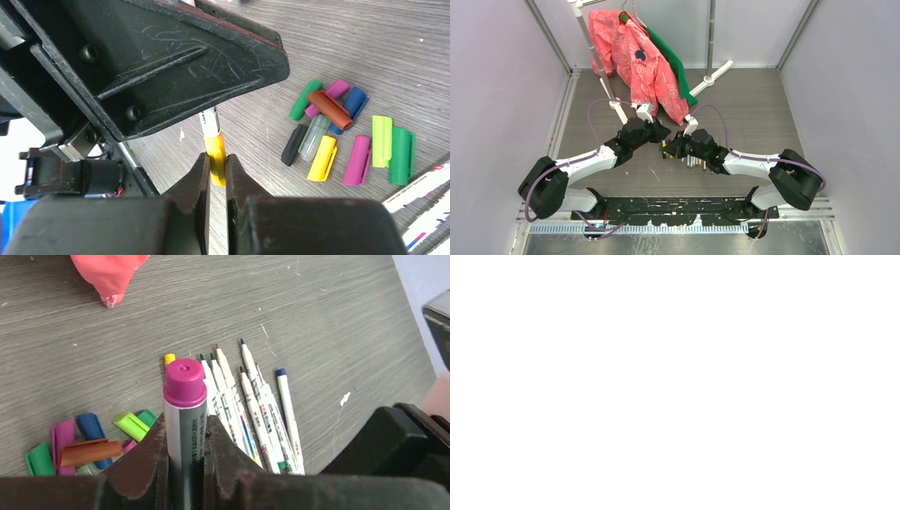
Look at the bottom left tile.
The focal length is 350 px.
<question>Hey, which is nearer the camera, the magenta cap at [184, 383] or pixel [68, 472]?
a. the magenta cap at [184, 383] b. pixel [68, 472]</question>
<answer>a. the magenta cap at [184, 383]</answer>
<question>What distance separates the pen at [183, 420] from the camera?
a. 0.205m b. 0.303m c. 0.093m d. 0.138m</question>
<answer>c. 0.093m</answer>
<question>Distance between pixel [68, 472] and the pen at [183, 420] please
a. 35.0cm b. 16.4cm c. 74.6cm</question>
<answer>b. 16.4cm</answer>
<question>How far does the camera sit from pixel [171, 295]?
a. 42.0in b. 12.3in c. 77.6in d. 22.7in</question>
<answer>b. 12.3in</answer>
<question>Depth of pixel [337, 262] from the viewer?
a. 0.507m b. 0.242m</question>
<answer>a. 0.507m</answer>
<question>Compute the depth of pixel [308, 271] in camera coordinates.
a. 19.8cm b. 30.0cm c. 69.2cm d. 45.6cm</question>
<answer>d. 45.6cm</answer>
